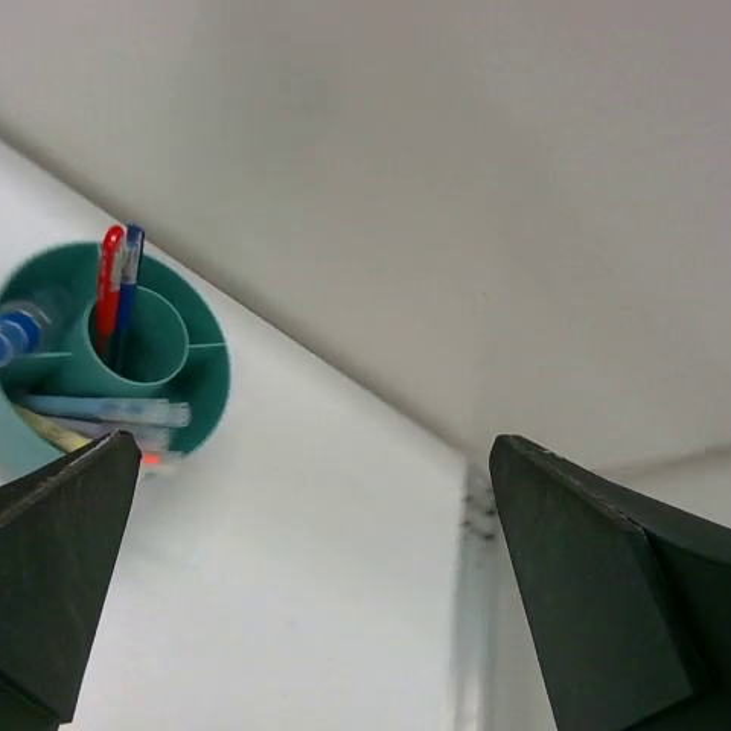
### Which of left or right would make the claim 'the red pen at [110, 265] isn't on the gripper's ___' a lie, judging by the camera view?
left

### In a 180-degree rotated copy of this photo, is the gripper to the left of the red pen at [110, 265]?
yes

